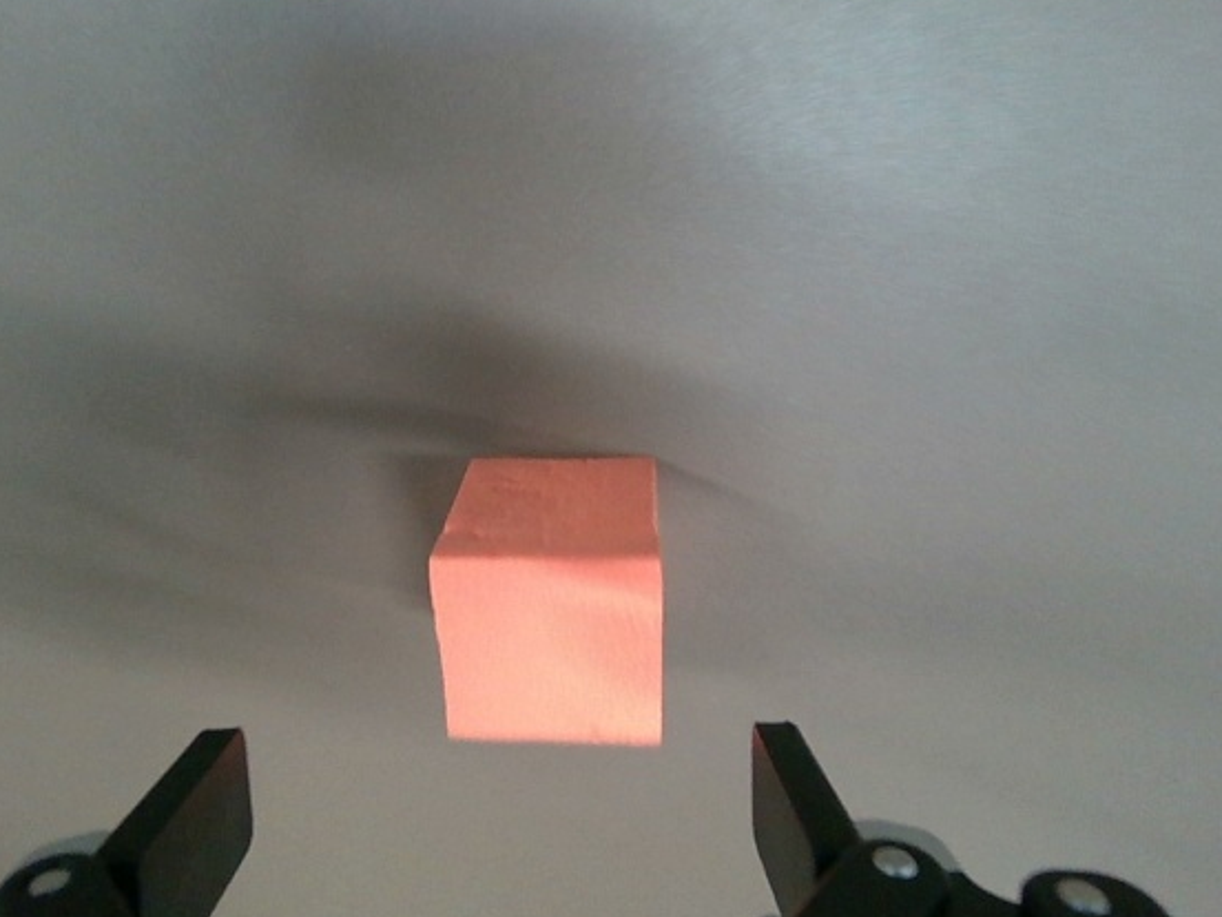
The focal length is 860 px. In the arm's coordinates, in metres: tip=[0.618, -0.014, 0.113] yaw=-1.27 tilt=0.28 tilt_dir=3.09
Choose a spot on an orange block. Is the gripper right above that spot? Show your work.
Orange block: at (545, 561)
Spot straight below the gripper: (533, 594)
Offset right in the picture ≈ 0.004 m
Offset up in the picture ≈ 0.009 m
Picture right, in the arm's axes = (cos(yaw), sin(yaw)) = (cos(-1.27), sin(-1.27)) = (0.296, -0.955)
Picture up, in the arm's axes = (-sin(yaw), cos(yaw)) = (0.955, 0.296)
Move = offset right * picture right + offset up * picture up = 0.004 * (0.296, -0.955) + 0.009 * (0.955, 0.296) = (0.010, -0.001) m
Target = tip + move = (0.618, -0.014) + (0.010, -0.001) = (0.628, -0.015) m
Length of the move = sqrt(0.010^2 + (-0.001)^2) = 0.010 m
Lined up (within 0.02 m)? 0.010 < 0.02, so yes
